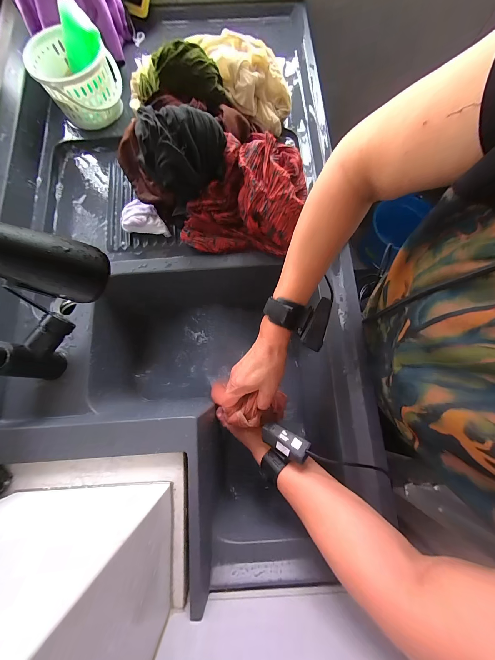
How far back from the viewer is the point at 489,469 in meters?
0.170

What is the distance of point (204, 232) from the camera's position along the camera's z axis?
0.456 m

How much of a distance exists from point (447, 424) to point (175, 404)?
1.515ft

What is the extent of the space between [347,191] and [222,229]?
0.241 metres

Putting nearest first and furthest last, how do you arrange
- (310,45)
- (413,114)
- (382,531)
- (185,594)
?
(413,114)
(382,531)
(185,594)
(310,45)

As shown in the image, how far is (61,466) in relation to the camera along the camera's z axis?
1.123ft

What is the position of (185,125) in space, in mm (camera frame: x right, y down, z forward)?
(-86, -284, 347)

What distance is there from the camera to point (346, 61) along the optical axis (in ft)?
2.571

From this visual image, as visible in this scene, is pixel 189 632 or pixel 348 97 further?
pixel 348 97

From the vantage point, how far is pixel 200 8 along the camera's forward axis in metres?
0.596

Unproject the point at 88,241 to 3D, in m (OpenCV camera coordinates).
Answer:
(-0.309, -0.172, 0.489)

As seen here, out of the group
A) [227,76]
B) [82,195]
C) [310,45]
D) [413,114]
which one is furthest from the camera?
[310,45]

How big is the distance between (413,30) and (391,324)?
1.003 metres

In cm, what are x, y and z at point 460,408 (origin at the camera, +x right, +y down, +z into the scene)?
(16.6, 6.1, 19.3)

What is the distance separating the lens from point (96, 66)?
44.8 cm

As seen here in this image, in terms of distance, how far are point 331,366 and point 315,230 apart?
0.745 feet

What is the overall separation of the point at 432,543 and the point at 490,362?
429mm

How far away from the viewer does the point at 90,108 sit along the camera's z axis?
0.475m

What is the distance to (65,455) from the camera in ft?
1.107

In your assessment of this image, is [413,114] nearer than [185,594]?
Yes

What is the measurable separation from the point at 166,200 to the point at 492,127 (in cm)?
44.3

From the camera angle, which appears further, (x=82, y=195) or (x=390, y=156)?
(x=82, y=195)

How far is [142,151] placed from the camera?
1.231ft
